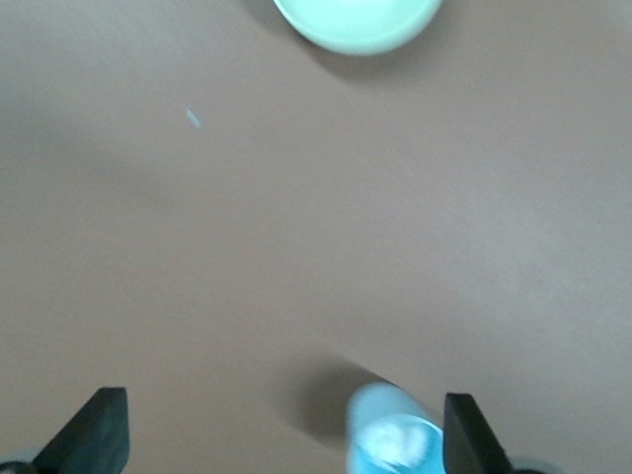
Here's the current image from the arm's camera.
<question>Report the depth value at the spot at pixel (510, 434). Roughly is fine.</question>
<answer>49 cm from the camera.</answer>
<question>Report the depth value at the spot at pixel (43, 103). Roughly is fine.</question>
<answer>42 cm from the camera.</answer>
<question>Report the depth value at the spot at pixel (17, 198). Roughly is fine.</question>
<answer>43 cm from the camera.</answer>
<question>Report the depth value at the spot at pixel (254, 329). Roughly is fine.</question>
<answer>46 cm from the camera.</answer>
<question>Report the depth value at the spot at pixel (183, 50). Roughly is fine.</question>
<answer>42 cm from the camera.</answer>
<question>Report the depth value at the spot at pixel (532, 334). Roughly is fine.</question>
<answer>48 cm from the camera.</answer>
